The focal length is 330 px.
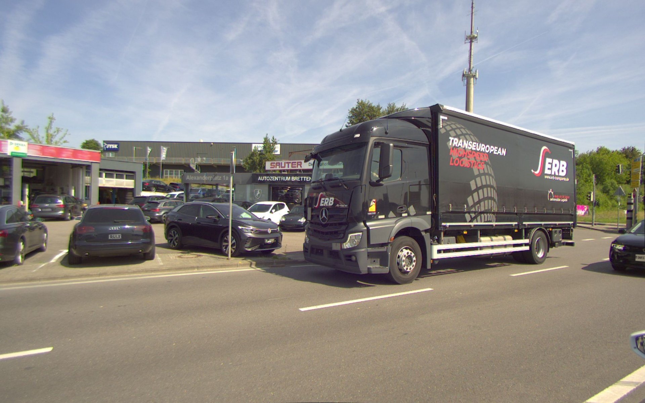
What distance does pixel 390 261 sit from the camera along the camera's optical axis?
698 centimetres

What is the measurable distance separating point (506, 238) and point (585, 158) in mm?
92110

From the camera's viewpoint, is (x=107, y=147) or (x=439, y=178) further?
(x=107, y=147)

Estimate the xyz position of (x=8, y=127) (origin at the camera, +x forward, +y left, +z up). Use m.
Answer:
(36.77, 35.12, 8.22)

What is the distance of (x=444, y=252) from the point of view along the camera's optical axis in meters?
7.84

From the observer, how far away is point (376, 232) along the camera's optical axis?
23.2 feet

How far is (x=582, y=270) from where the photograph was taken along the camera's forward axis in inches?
334

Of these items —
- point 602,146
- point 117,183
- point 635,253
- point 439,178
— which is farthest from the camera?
point 602,146

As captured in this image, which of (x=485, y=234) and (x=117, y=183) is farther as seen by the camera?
(x=117, y=183)

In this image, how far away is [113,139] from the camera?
7281cm

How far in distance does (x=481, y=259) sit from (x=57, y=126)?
49.4 meters

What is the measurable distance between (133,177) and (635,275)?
3705 cm

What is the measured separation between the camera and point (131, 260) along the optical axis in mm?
8457

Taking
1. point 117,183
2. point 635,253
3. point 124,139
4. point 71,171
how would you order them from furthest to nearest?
point 124,139
point 117,183
point 71,171
point 635,253

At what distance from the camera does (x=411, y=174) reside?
708 cm

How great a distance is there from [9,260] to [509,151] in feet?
42.5

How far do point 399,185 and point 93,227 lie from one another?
7146mm

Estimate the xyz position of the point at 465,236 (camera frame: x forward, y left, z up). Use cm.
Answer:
(879, -374, -84)

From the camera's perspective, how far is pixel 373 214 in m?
6.90

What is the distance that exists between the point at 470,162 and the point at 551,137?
442 centimetres

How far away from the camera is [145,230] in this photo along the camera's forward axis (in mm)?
8387

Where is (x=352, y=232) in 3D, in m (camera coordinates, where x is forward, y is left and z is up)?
(7.47, -0.63, -0.63)

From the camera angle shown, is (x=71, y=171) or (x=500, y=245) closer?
(x=500, y=245)
